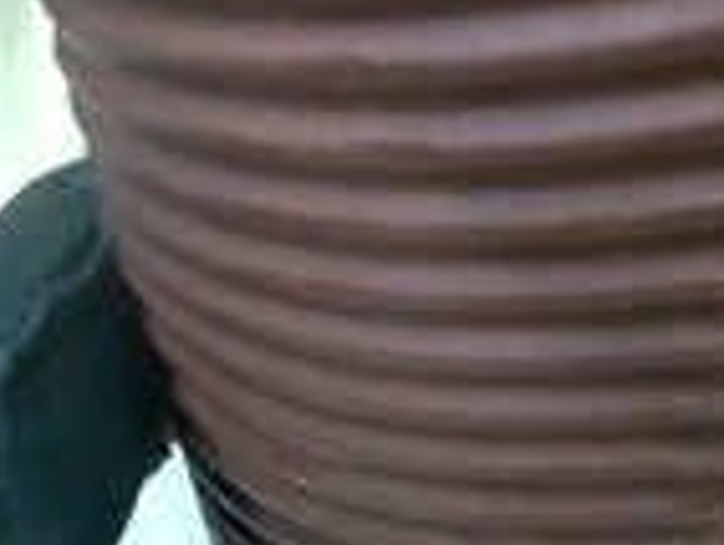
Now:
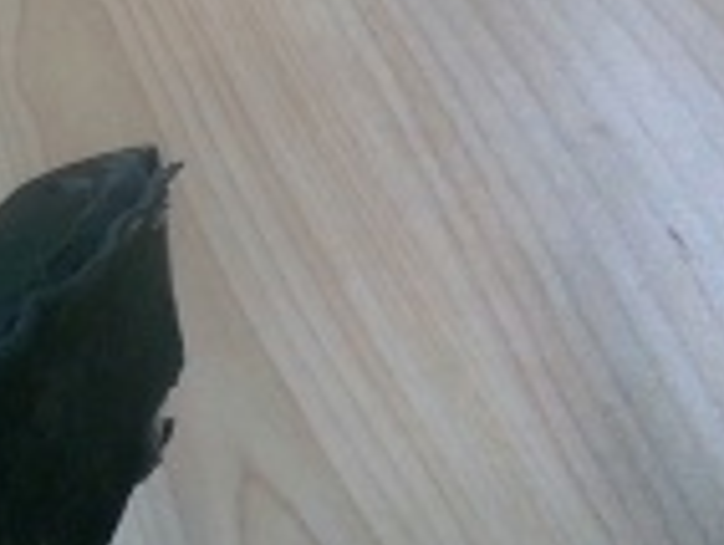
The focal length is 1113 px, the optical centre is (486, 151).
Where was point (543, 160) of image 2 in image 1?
out of view
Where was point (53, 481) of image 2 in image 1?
on the gripper
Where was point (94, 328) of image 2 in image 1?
on the gripper
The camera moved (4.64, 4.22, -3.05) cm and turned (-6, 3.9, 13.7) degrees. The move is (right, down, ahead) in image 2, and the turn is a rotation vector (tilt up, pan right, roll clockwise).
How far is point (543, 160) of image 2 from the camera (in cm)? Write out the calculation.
Same point in image 1: out of view, so can't triangulate
Depth: about 19.9 cm
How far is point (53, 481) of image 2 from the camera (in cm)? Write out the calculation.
Same point in image 1: it moves with the camera, so can't triangulate
Depth: about 7.3 cm
